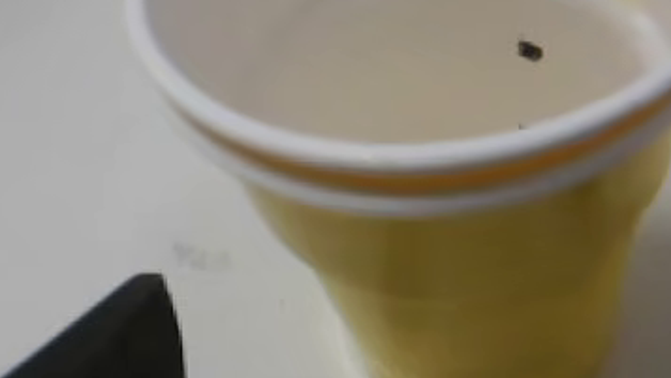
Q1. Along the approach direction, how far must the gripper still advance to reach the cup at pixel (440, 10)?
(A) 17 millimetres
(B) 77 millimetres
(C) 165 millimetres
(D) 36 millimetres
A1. D

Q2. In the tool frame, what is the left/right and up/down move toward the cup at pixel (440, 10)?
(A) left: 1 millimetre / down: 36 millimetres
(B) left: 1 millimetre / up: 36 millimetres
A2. B

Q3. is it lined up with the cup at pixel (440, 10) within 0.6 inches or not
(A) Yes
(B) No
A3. B

